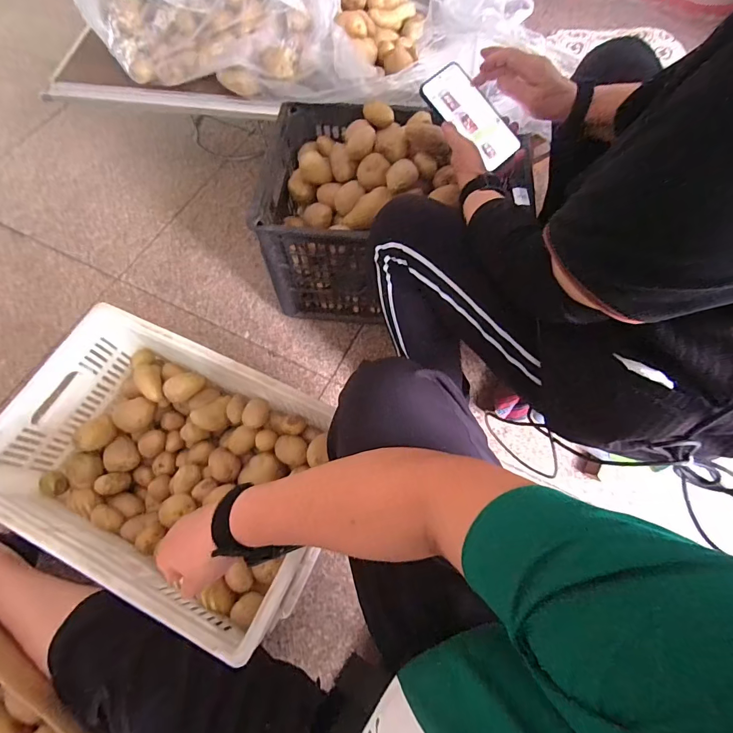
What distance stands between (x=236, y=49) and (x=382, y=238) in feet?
1.953

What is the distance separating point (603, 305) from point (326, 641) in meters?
0.687

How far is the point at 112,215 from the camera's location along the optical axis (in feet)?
3.489

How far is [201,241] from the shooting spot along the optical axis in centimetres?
102.9

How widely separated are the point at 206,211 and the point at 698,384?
1120 mm

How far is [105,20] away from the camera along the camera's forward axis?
79.6cm

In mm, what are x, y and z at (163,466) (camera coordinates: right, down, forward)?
(-359, 177, 684)

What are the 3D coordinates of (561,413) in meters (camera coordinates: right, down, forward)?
(0.237, 0.057, 0.472)

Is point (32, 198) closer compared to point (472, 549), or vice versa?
point (472, 549)

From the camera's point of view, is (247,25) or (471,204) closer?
(471,204)

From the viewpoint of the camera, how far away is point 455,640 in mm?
276

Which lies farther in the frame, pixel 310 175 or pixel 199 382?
pixel 310 175

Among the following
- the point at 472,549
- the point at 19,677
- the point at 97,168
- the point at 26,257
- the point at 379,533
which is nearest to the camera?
the point at 472,549

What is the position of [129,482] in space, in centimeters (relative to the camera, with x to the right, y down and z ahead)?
(-41.4, 20.3, 67.6)

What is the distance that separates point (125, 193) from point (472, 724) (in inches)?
52.88

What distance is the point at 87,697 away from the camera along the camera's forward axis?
49.5 cm

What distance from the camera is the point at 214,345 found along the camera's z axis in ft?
2.953

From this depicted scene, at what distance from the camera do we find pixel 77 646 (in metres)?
0.520

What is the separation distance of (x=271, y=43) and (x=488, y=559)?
3.361ft

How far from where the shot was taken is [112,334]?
26.52 inches

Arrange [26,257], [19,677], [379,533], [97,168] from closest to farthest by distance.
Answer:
[379,533] → [19,677] → [26,257] → [97,168]

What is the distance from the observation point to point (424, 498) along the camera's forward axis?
0.279m

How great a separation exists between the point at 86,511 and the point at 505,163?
2.770ft
